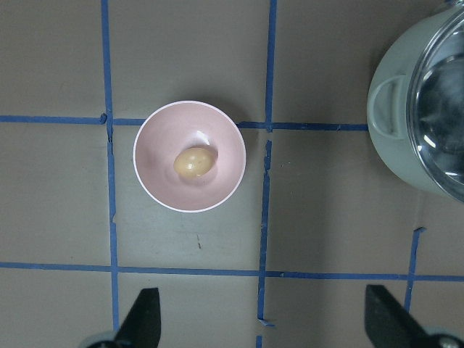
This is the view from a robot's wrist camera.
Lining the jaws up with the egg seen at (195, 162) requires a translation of 6.7 centimetres to the left and 4.2 centimetres up.
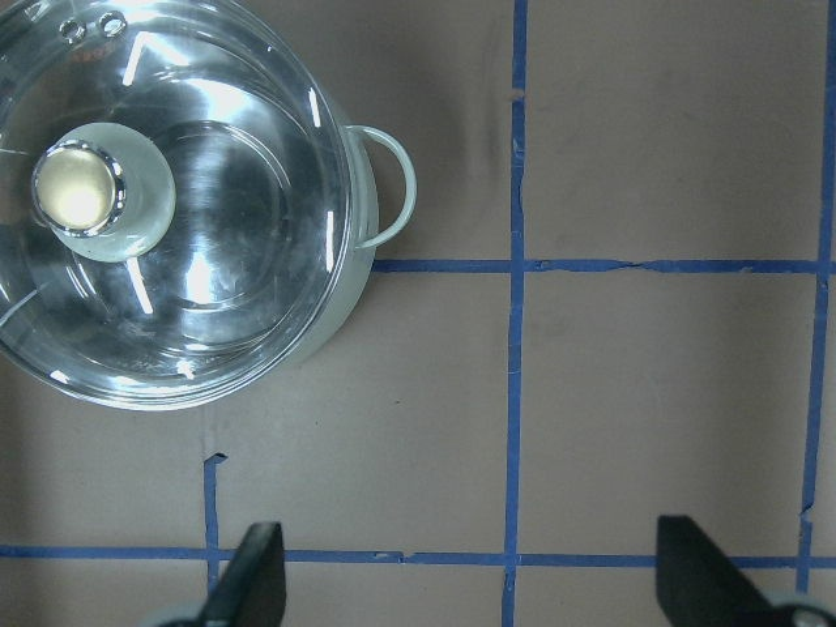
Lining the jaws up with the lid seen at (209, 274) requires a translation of 14.8 centimetres to the left and 6.2 centimetres up.
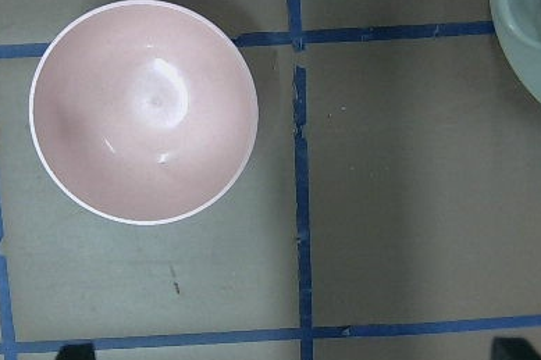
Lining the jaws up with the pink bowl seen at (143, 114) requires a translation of 8.4 centimetres to the left and 3.3 centimetres up.
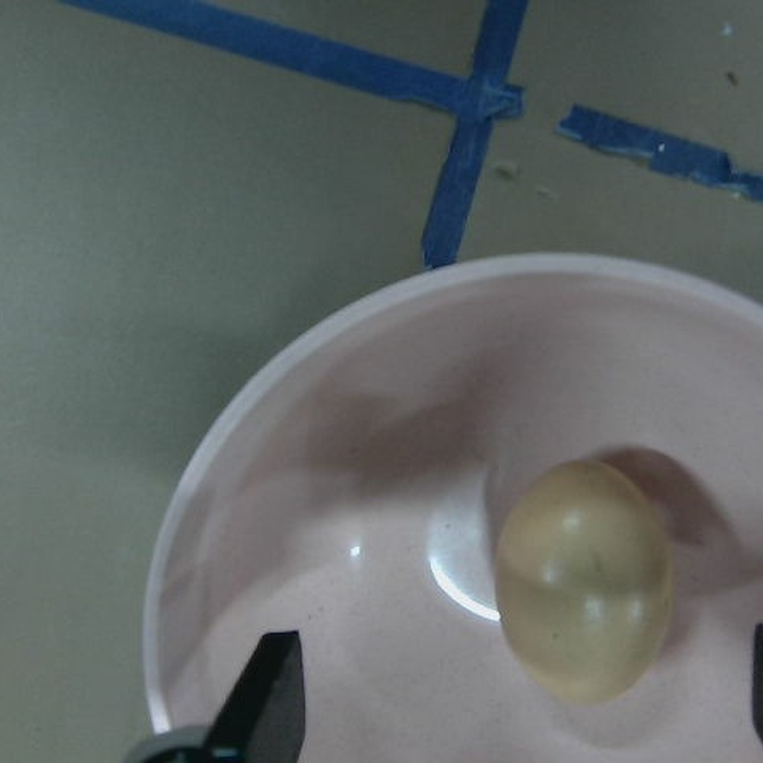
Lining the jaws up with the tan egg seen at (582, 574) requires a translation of 1.3 centimetres to the right and 1.5 centimetres up.
